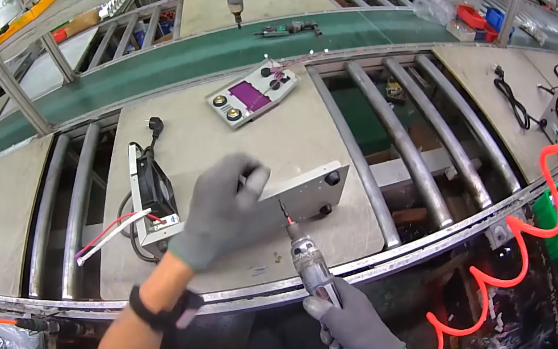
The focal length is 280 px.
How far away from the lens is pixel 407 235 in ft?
3.880

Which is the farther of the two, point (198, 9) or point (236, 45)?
point (198, 9)

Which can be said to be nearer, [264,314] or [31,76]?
[264,314]

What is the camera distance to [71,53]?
112.4 cm

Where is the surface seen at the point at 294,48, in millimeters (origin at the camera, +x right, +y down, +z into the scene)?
(59, -426, 862)

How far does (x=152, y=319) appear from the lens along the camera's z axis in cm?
27.8

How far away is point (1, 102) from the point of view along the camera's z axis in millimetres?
874

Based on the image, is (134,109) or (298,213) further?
(134,109)

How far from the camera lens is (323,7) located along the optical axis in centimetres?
106.9

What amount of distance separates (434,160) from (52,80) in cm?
177.2

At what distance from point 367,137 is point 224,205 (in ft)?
5.892

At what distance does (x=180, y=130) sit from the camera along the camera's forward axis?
686mm

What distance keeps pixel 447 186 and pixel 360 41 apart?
0.733m

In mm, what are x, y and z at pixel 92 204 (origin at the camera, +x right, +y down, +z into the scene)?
(-791, 134, 977)

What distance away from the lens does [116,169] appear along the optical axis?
2.094 ft

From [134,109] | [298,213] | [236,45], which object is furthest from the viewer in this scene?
[236,45]

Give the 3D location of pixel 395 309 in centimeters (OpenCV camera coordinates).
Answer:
(58.8, 65.5, 114.7)

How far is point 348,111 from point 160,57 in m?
1.321

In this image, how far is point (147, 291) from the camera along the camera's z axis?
28.0 cm

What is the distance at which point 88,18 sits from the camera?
1215mm

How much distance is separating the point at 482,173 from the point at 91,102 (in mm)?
1887

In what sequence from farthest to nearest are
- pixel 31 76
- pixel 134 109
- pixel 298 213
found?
1. pixel 31 76
2. pixel 134 109
3. pixel 298 213

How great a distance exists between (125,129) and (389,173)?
83.7 cm
